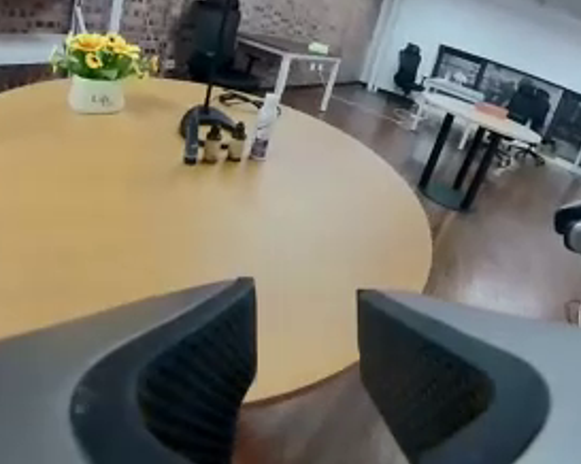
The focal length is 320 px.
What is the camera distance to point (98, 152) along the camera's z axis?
0.53 meters

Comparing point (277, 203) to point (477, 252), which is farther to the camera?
point (477, 252)

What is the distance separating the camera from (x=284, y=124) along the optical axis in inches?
35.43

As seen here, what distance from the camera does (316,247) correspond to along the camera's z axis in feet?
1.63

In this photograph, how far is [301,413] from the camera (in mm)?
1098

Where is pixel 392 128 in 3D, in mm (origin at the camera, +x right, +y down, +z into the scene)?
(1389, -1334, 4041)

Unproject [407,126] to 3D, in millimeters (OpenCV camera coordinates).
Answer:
(1730, -1468, 4347)

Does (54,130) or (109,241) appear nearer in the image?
(109,241)

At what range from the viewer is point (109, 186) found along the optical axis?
46.8cm

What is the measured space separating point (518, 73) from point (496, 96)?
0.56 metres

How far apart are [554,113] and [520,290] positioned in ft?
15.11

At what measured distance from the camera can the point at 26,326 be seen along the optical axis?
0.27 m

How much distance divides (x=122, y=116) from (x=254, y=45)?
2.86 meters

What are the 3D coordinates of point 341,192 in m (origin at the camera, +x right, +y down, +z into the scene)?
(0.104, -0.078, 0.654)

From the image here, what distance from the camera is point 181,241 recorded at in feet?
1.41

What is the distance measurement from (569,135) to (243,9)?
5.76 meters

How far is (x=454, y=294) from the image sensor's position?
1736 millimetres

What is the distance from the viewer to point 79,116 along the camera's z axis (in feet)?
1.98

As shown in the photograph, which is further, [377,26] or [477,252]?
[377,26]

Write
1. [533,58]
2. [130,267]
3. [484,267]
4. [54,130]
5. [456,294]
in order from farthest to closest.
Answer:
[533,58] → [484,267] → [456,294] → [54,130] → [130,267]

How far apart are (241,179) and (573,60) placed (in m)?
6.20

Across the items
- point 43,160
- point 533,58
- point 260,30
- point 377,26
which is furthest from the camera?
point 377,26

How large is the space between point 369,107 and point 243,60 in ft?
7.73
